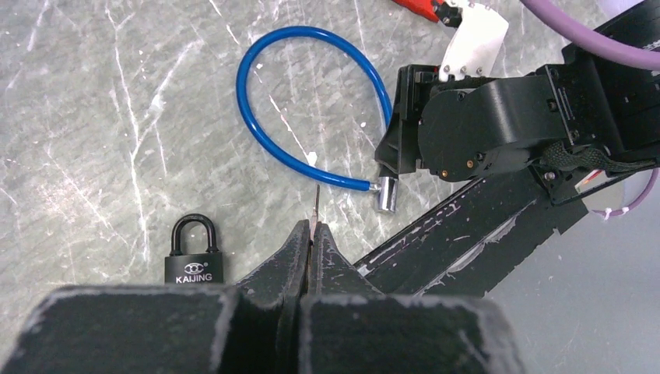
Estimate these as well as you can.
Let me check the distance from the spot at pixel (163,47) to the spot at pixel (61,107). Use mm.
119 mm.
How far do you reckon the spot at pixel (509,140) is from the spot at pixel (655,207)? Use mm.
538 mm.
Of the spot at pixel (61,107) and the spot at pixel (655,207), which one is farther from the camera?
The spot at pixel (655,207).
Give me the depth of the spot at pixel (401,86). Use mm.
315 mm.
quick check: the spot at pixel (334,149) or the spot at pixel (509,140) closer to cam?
The spot at pixel (509,140).
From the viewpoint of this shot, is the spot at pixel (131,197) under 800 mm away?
Yes.
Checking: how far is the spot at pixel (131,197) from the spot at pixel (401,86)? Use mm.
287 mm.
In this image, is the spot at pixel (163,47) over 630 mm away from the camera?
No.
